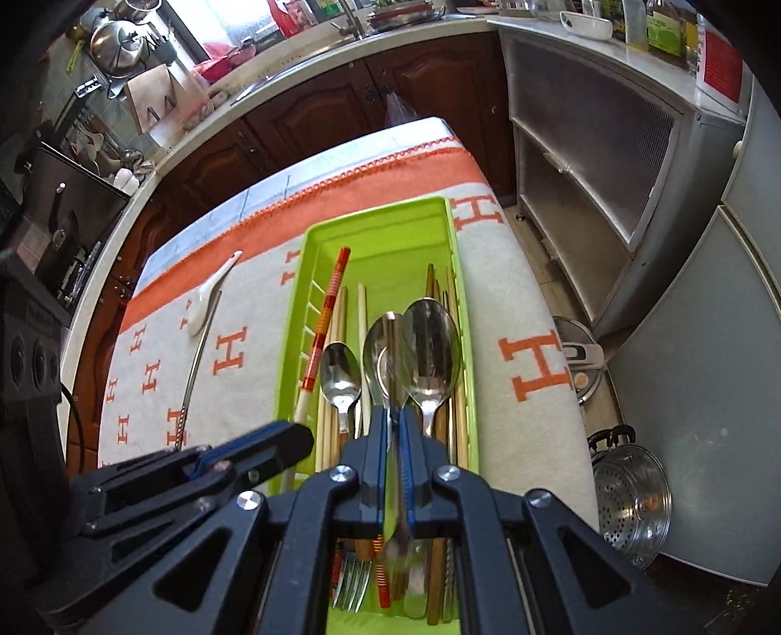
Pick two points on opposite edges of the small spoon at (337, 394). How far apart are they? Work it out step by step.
True span: about 2.5 cm
Edges: (324, 396), (360, 392)
Span in the image = sqrt((360 - 324)^2 + (396 - 392)^2) = 36 px
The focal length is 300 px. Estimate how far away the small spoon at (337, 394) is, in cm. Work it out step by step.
Distance from the camera = focal length * true span / span in the image = 300 * 2.5 / 36 = 20.8 cm
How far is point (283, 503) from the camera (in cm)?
7.0
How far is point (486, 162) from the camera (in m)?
0.851
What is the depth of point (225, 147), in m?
0.648
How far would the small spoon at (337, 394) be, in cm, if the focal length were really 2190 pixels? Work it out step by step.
Distance from the camera = focal length * true span / span in the image = 2190 * 2.5 / 36 = 152.1 cm
